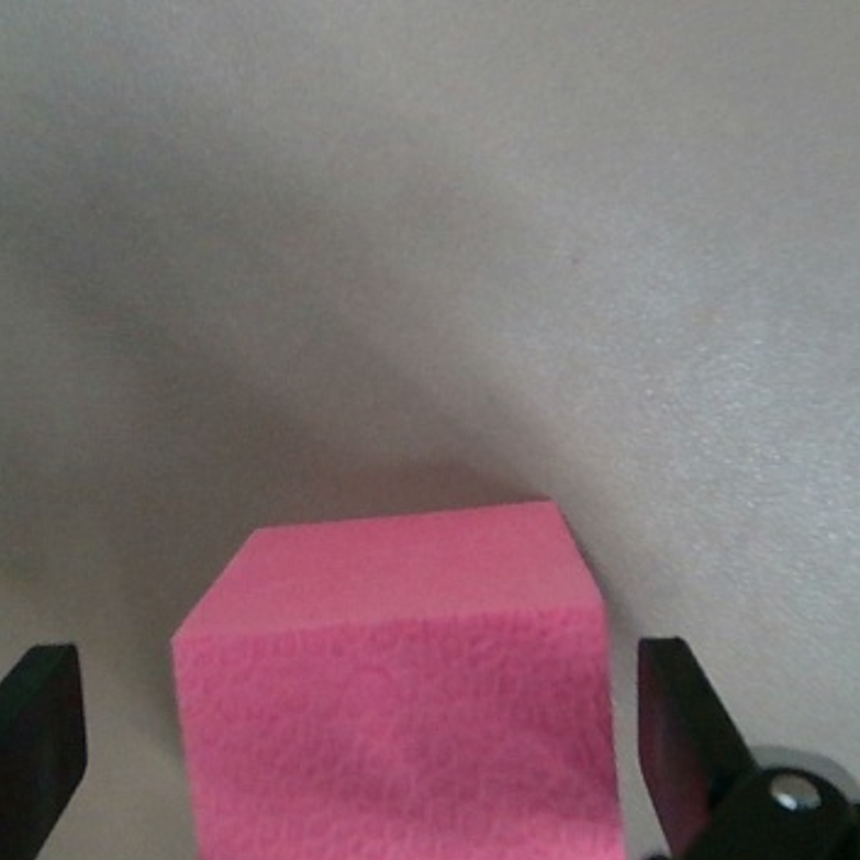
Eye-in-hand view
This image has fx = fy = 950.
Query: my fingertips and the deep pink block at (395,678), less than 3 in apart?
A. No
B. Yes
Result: B
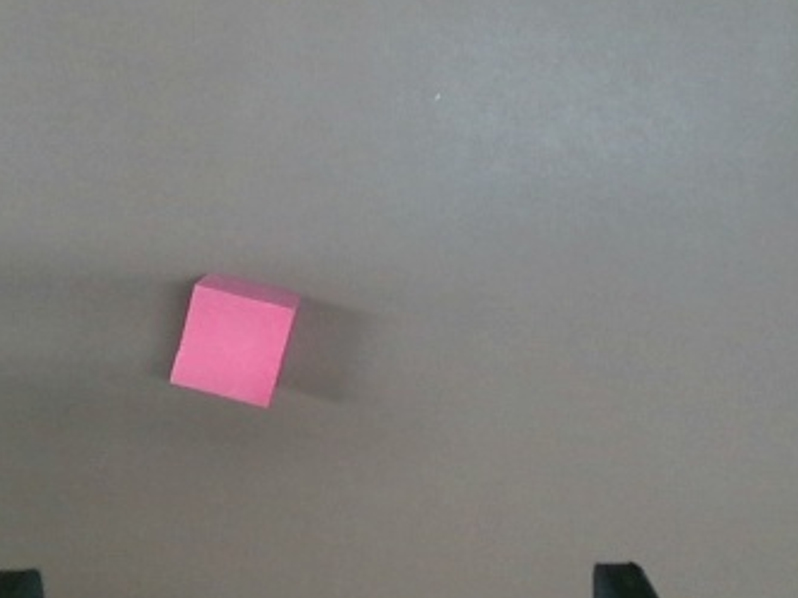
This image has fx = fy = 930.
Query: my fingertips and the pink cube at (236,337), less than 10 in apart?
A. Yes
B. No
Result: B
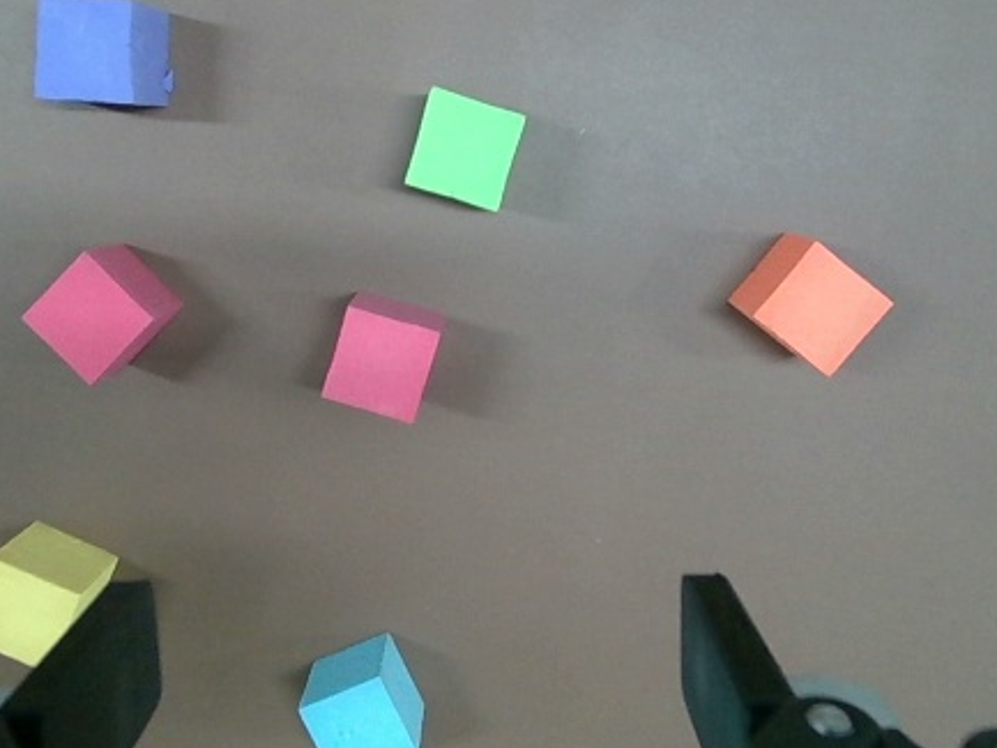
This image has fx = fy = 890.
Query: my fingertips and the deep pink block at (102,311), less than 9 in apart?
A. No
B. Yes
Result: A
